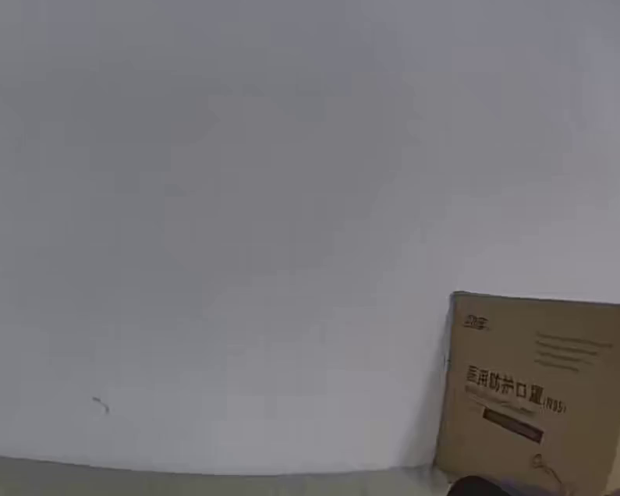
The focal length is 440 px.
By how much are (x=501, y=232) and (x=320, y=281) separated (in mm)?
594

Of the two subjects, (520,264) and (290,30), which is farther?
(520,264)

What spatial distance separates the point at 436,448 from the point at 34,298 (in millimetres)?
1173

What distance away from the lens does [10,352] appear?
87.3 cm

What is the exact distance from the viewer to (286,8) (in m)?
1.14

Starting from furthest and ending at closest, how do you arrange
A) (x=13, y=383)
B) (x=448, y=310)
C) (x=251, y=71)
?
1. (x=448, y=310)
2. (x=251, y=71)
3. (x=13, y=383)

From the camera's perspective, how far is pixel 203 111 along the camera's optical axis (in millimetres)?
1056

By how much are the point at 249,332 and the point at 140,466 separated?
0.44 m

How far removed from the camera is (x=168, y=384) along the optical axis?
98.8cm

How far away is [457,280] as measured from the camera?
1239 millimetres

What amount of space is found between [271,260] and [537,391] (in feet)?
2.27

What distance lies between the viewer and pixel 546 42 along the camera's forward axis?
4.584 feet

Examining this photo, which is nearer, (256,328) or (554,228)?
(256,328)

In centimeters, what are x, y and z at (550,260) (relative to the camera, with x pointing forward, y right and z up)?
(133.0, 78.2, -2.8)

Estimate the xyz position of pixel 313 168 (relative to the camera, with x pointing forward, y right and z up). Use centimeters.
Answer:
(113.2, 1.2, 20.3)

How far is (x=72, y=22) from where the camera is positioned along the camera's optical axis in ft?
3.17

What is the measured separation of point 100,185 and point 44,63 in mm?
379

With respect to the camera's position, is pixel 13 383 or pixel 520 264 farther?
pixel 520 264

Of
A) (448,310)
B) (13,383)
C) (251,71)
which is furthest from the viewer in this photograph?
(448,310)

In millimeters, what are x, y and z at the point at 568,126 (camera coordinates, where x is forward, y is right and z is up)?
(1399, 929, 420)

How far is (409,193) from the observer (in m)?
1.21

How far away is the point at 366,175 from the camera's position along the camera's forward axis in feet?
3.86

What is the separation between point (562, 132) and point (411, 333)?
0.90 m
